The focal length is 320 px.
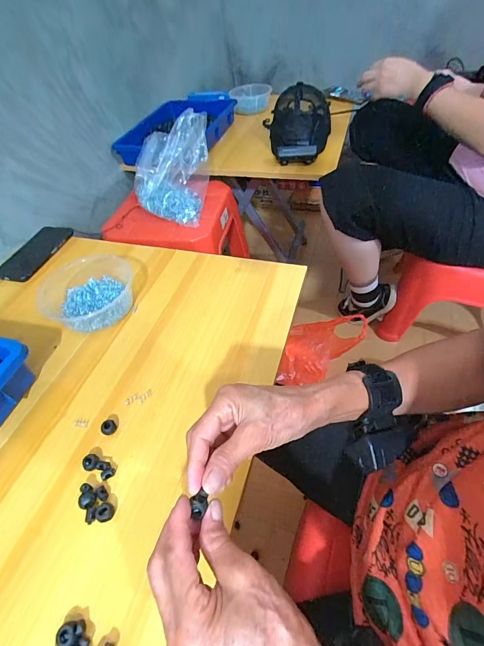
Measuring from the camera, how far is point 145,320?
48.1 cm

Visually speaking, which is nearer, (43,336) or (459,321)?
(43,336)

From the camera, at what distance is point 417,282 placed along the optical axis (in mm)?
826

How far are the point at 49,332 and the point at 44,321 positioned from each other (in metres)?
0.02

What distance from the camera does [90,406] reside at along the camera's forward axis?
39.6cm

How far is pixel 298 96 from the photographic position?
2.475 ft

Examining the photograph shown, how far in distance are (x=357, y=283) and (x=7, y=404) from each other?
0.75 metres

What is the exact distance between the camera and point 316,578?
409 mm

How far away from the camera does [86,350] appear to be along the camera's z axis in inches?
17.98

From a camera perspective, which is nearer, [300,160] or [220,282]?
[220,282]

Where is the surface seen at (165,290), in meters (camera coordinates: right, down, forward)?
(-0.122, -0.051, 0.514)

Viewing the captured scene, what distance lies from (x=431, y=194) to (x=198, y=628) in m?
0.77

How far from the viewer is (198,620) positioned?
188mm

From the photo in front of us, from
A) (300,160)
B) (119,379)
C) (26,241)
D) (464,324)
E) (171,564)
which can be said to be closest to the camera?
(171,564)

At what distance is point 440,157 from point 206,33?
72.6cm

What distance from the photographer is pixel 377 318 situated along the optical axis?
96.3 centimetres

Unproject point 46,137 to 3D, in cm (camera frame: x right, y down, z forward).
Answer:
(-37.3, -35.4, 61.8)

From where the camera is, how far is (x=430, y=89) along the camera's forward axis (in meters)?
0.61

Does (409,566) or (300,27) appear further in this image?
(300,27)

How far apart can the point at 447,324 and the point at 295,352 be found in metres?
0.52

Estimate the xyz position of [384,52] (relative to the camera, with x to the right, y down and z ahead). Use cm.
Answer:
(45.9, -86.6, 103.8)

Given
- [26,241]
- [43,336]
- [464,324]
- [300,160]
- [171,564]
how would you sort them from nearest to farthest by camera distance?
[171,564]
[43,336]
[26,241]
[300,160]
[464,324]

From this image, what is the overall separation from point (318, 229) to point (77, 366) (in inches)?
38.91
